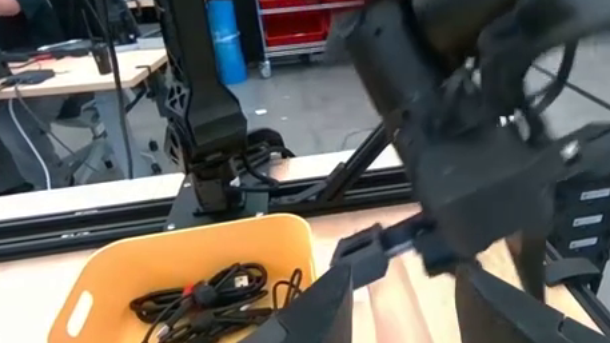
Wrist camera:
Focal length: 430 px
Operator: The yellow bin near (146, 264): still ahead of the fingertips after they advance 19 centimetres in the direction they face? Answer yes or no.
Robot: Yes.
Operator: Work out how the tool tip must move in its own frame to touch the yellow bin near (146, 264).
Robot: Left: 0.230 metres, down: 0.139 metres, forward: 0.282 metres.
